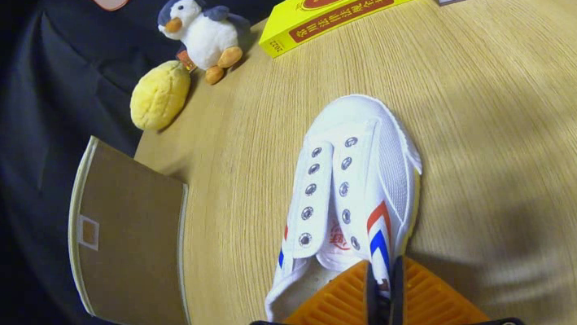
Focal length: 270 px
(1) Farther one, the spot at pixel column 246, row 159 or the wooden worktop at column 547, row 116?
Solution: spot at pixel column 246, row 159
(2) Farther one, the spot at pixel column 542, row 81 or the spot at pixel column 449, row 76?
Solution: spot at pixel column 449, row 76
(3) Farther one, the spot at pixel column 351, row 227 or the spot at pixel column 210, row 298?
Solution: spot at pixel column 210, row 298
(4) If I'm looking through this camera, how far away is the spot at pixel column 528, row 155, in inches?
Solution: 5.2
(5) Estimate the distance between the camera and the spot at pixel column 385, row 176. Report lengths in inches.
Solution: 5.7
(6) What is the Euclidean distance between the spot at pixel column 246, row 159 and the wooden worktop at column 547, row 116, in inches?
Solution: 12.2
